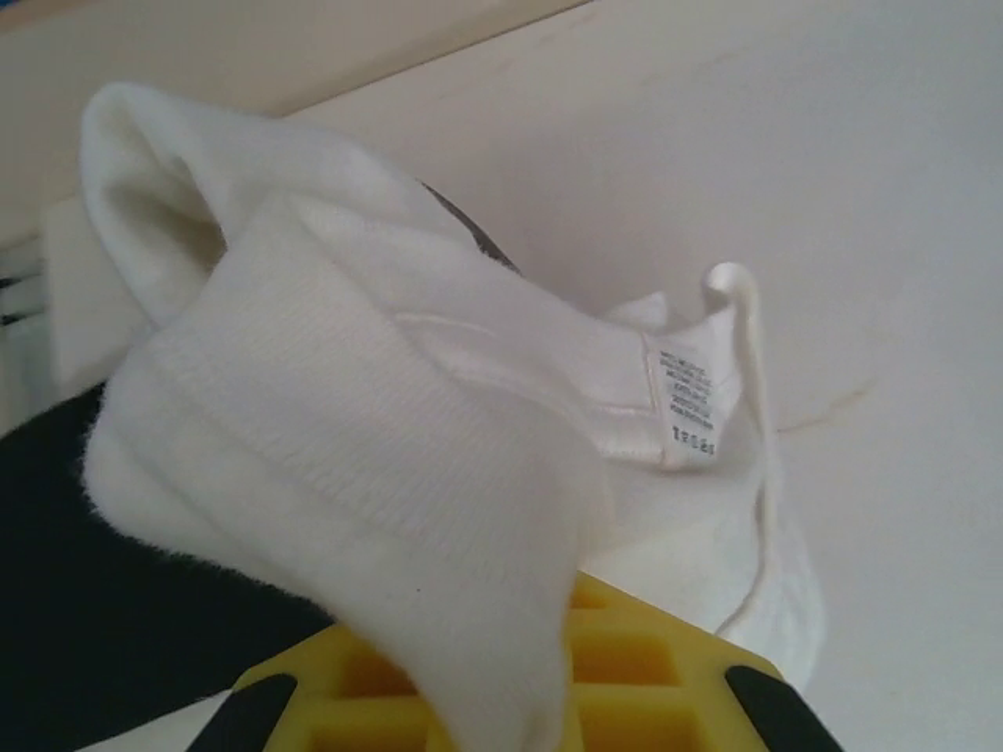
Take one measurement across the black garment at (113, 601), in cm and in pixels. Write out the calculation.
Real size ≈ 18.3 cm
Opposite edges: (10, 434), (179, 707)
Size in the image = √((179 − 10)² + (707 − 434)²) = 321 px
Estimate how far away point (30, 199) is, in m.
0.42
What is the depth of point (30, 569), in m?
0.33
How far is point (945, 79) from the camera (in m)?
0.34
